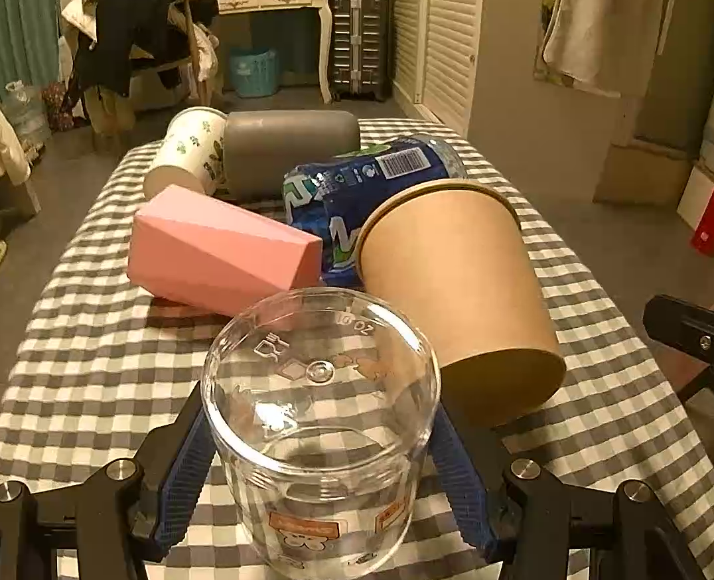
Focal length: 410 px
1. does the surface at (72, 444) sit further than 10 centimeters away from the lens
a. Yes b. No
a
